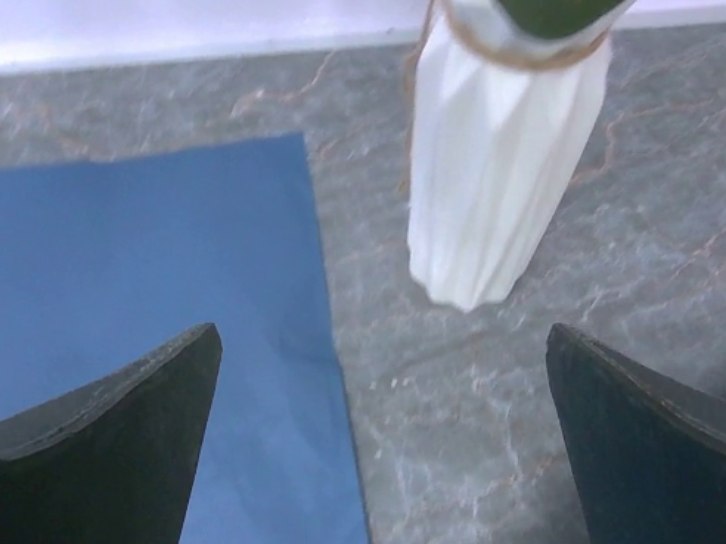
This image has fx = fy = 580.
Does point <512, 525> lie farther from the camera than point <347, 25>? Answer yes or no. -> no
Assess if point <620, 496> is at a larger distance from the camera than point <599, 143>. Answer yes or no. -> no
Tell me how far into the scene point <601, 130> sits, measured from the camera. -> around 44.5 cm
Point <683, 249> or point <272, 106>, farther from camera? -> point <272, 106>
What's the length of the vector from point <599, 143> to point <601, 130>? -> around 1.4 cm
